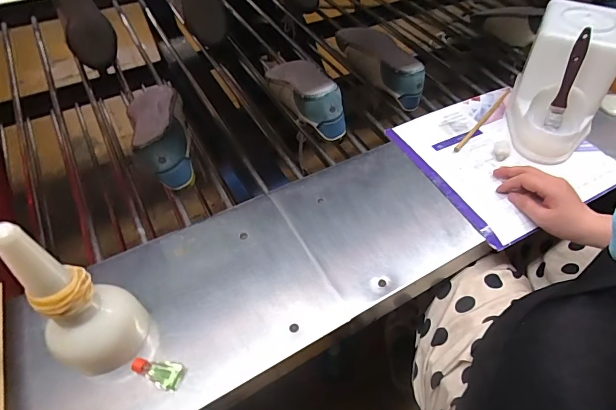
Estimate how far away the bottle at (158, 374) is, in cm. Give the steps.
Endpoints: (130, 367), (185, 374)
Actual size ≈ 5.9 cm
Size in the image = √((185 - 130)² + (374 - 367)²) = 55 px
Focal length ≈ 400 px
Depth = focal length · actual size / size in the image = 400 · 5.9 / 55 = 42.9 cm
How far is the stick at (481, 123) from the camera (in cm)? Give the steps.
Endpoints: (511, 88), (454, 152)
Actual size ≈ 15.5 cm
Size in the image = √((511 - 454)² + (152 - 88)²) = 86 px
Depth = focal length · actual size / size in the image = 400 · 15.5 / 86 = 72.1 cm
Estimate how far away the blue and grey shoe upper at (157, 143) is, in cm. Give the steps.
Endpoints: (156, 84), (171, 190)
Actual size ≈ 17.7 cm
Size in the image = √((171 - 156)² + (190 - 84)²) = 107 px
Depth = focal length · actual size / size in the image = 400 · 17.7 / 107 = 66.2 cm
